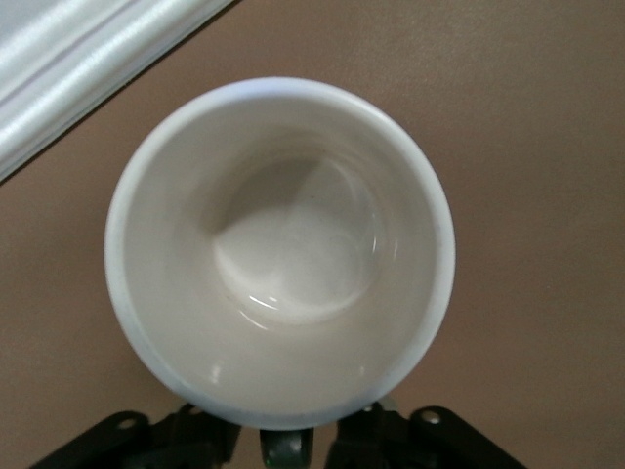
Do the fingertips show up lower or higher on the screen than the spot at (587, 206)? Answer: Lower
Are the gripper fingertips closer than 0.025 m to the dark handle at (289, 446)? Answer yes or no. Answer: No
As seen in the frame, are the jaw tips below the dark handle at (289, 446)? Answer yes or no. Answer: No
